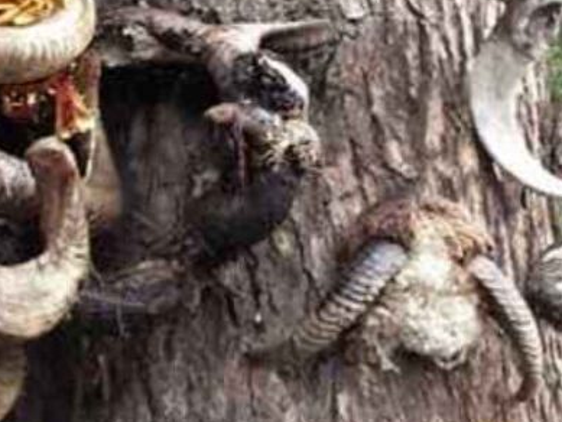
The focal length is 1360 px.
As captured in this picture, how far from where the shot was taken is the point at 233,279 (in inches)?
51.8

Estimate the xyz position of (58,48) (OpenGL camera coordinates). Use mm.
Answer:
(-192, 140, -1173)

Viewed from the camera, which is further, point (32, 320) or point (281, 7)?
point (281, 7)

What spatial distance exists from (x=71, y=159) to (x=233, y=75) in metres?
0.18

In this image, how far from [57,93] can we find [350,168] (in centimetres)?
31

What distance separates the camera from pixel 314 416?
128 cm

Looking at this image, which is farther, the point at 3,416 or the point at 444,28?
the point at 444,28

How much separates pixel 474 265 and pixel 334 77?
0.24 metres

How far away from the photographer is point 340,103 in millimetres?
1368

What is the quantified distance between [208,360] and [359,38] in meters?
0.36

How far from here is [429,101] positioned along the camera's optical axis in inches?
55.1

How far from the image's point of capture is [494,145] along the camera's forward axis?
138 cm

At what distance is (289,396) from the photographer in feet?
4.21

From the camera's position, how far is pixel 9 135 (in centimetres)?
123

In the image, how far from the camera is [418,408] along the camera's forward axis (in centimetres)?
130

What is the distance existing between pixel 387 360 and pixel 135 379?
245 mm

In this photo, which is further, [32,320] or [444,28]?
[444,28]

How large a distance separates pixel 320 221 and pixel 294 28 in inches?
7.5

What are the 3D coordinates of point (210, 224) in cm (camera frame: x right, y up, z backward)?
(-6, -1, -123)

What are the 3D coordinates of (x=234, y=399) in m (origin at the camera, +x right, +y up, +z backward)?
(-0.04, -0.18, -1.29)

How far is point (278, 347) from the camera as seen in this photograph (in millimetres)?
1275
